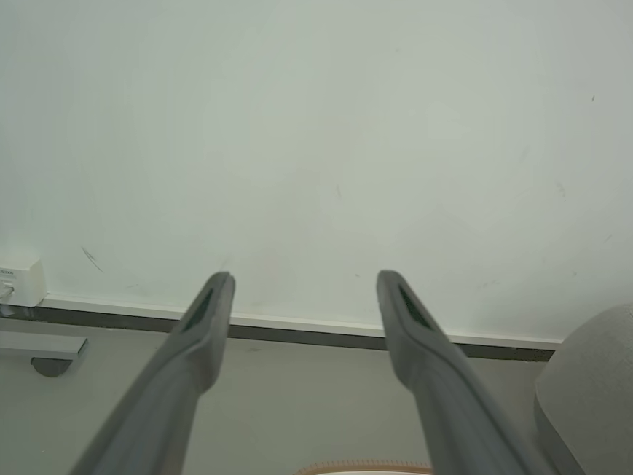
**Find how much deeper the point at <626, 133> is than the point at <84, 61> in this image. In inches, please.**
by 4.9 inches

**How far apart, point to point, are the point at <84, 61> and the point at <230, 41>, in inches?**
Somewhere around 9.1 inches.

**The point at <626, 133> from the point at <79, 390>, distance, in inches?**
Looks like 43.5 inches.

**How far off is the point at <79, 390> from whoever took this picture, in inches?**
It's 23.9 inches away.

